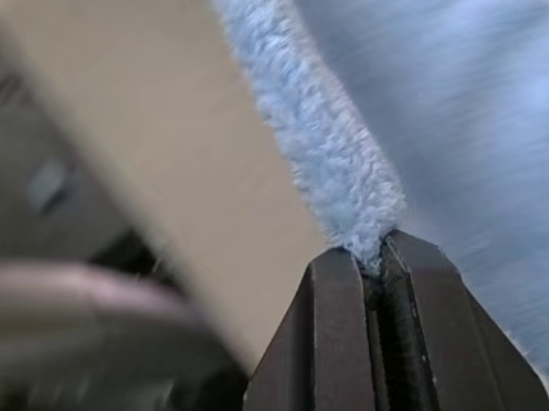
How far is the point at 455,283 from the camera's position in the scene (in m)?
0.074

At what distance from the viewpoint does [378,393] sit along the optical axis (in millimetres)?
65

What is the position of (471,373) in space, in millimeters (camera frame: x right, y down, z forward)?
(21, 18, 63)

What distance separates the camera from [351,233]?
0.297 ft

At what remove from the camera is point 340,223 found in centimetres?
9.3

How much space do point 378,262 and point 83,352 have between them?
1.526ft

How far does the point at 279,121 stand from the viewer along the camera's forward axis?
0.347 feet

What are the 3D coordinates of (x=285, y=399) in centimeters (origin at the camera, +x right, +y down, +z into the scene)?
(0.1, 2.0, 6.2)

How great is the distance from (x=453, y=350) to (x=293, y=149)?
0.049m

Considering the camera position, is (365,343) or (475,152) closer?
(365,343)

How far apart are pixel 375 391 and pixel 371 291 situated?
0.022 m

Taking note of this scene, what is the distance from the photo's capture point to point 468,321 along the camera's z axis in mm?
68

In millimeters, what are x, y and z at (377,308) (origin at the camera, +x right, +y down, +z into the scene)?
(14, 14, 82)

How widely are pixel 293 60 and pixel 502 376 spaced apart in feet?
0.213

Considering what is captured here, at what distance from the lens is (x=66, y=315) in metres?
0.493

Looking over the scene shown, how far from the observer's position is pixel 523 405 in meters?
0.061

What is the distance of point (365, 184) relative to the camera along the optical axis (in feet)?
0.311
